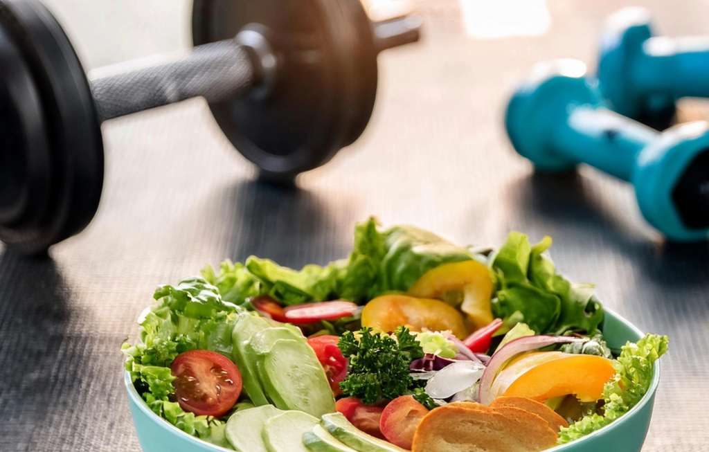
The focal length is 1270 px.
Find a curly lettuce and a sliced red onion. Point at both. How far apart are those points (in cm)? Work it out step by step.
Curly lettuce: at (622, 385), depth ≈ 46.5 cm
Sliced red onion: at (513, 353), depth ≈ 49.4 cm
Offset across the image ≈ 3.7 cm
Depth offset = 49.4 - 46.5 = 2.9 cm
Total distance = sqrt(offset across the image^2 + depth offset^2) = sqrt(3.7^2 + 2.9^2) = 4.7 cm
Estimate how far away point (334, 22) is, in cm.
78.5
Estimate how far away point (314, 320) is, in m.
0.54
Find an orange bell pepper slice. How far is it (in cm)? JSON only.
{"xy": [565, 379], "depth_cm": 47.0}
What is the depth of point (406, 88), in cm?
107.3
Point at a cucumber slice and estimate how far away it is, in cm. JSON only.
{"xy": [246, 360], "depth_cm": 48.8}
